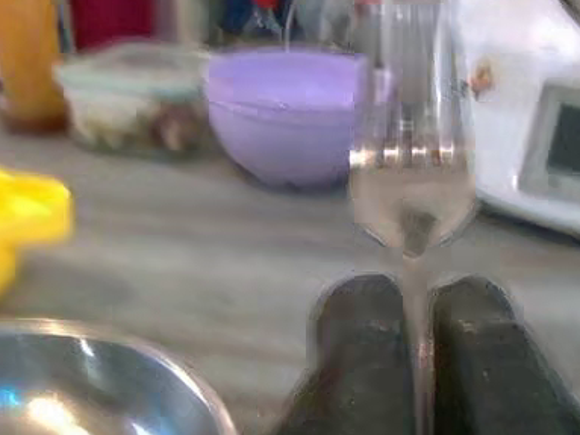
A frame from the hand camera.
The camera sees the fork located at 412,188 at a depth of 4.8 inches.
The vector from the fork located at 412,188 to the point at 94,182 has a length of 14.2 inches.
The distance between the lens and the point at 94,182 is 17.5 inches.
